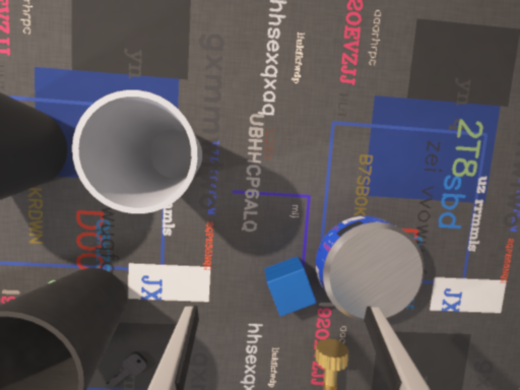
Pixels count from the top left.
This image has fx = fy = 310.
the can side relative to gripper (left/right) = right
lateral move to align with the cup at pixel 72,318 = 12 cm to the left
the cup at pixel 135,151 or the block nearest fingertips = the block
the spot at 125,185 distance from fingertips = 13 cm
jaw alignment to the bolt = 5 cm to the right and 14 cm down
